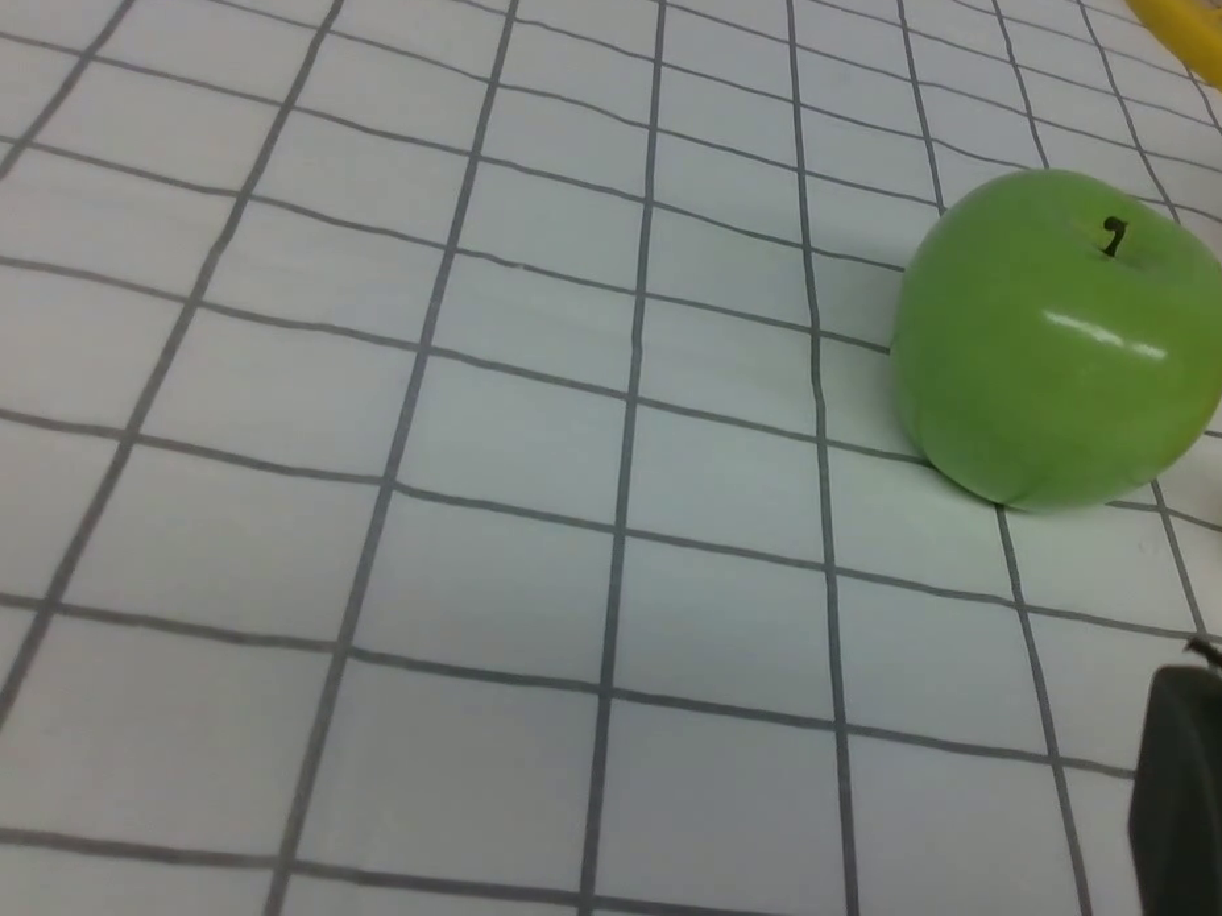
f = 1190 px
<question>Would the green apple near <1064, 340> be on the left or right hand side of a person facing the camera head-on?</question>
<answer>Left</answer>
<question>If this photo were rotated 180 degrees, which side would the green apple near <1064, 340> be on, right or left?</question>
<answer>Left</answer>
